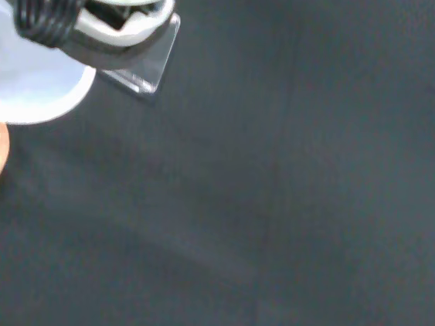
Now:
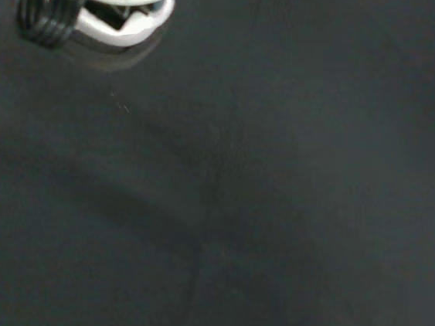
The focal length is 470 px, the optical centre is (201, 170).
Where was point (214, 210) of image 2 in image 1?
[265, 268]
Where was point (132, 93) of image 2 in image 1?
[183, 166]
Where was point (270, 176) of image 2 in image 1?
[317, 230]
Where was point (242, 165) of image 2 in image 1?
[289, 222]
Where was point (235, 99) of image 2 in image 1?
[277, 160]
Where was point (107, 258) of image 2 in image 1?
[170, 320]
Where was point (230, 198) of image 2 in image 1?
[280, 255]
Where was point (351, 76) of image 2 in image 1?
[391, 126]
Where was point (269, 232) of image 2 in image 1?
[321, 286]
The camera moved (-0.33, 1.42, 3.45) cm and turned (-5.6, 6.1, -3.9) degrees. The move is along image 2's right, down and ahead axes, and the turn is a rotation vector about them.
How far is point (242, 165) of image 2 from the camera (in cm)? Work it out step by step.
In image 1: (289, 222)
Lens distortion: small
With the camera's turn undone = (289, 222) rotated by (5.6, -6.1, 3.9) degrees = (236, 180)
Shift in y = 180 - 165 = 15 px
Pixels from centre = 180 - 170 = 10 px
Depth = (focal length * move down - pixels from centre * move ahead) / shift = (470 * 1.42 - 10 * 3.45) / 15 = (667.4 - 34.5) / 15 = 632.9 / 15 = 42.2 cm
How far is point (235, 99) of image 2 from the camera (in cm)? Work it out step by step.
In image 1: (277, 160)
Lens distortion: small
With the camera's turn undone = (277, 160) rotated by (5.6, -6.1, 3.9) degrees = (229, 118)
Shift in y = 118 - 99 = 19 px
Pixels from centre = 118 - 170 = -52 px
Depth = (focal length * move down - pixels from centre * move ahead) / shift = (470 * 1.42 - (-52) * 3.45) / 19 = (667.4 - (-179.4)) / 19 = 846.8 / 19 = 44.6 cm
